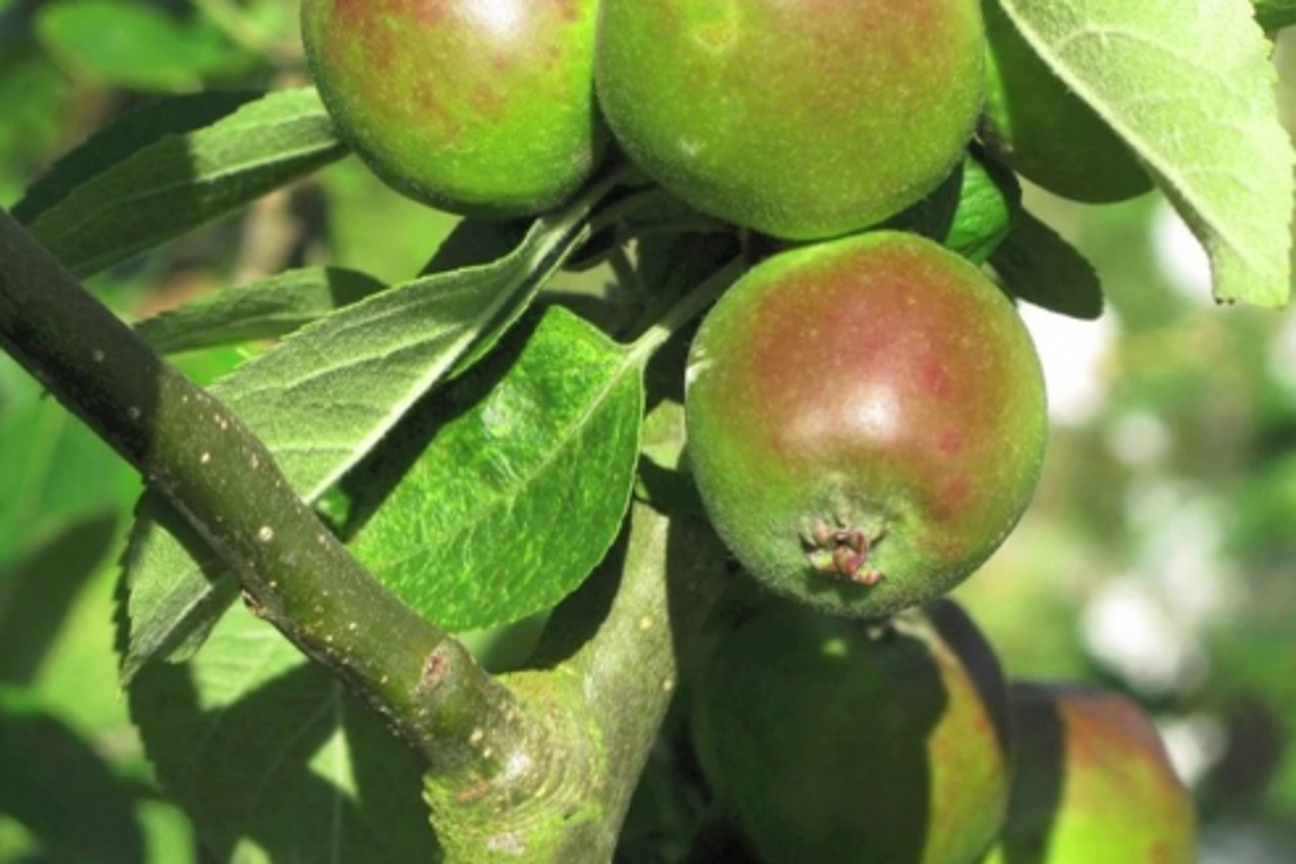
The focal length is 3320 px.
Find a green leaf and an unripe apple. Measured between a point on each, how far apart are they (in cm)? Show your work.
Green leaf: at (333, 412), depth ≈ 40.7 cm
Unripe apple: at (865, 422), depth ≈ 38.5 cm
Gap in the image plane ≈ 6.5 cm
Depth gap = 40.7 - 38.5 = 2.2 cm
Distance = √(gap in the image plane² + depth gap²) = √(6.5² + 2.2²) = 6.9 cm
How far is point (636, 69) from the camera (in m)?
0.392
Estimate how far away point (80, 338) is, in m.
0.350
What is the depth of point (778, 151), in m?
0.393
